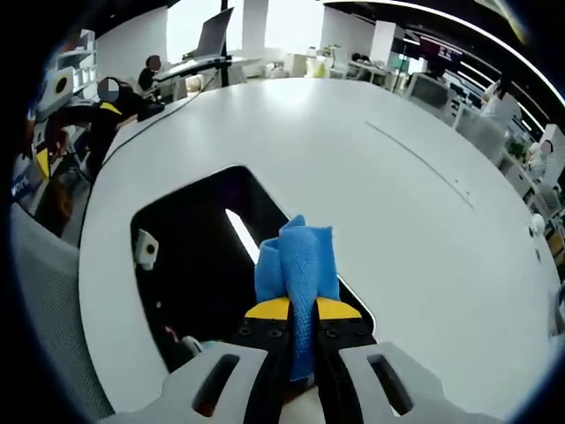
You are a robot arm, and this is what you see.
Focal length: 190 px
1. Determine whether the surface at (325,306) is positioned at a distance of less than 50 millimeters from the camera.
No
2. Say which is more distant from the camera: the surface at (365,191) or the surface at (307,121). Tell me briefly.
The surface at (307,121) is farther.
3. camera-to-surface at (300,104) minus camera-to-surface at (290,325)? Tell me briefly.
It's 301 millimeters farther away.
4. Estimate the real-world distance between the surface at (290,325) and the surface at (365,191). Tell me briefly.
177 millimeters or so.
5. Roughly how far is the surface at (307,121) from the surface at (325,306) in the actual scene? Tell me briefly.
They're about 321 millimeters apart.
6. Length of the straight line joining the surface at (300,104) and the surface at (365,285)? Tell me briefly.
About 405 millimeters.
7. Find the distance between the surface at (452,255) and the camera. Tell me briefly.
I'd say 161 millimeters.
